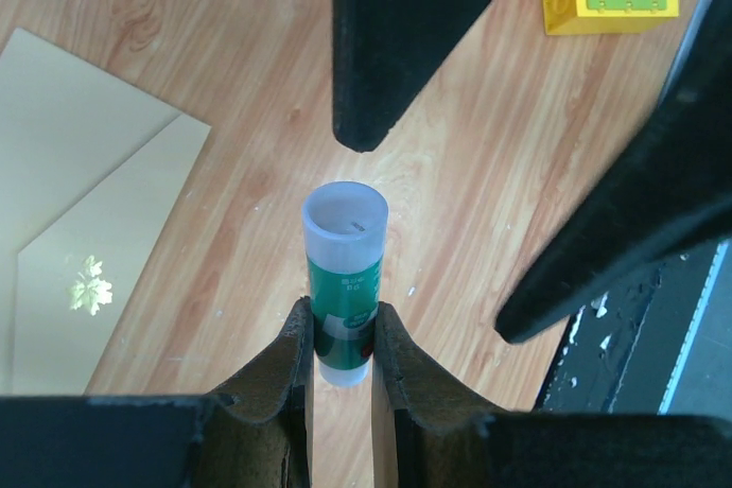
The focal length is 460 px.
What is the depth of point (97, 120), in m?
0.256
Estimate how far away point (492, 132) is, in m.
0.335
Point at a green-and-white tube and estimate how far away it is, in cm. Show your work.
Location: (345, 207)
Edges: (310, 284), (379, 284)
Size in the image = 379 − 310 = 69 px
Actual size ≈ 1.7 cm
Depth = focal length × actual size / size in the image = 460 × 1.7 / 69 = 11.3 cm
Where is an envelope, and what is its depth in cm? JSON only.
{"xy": [23, 254], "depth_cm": 24.8}
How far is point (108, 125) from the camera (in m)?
0.258
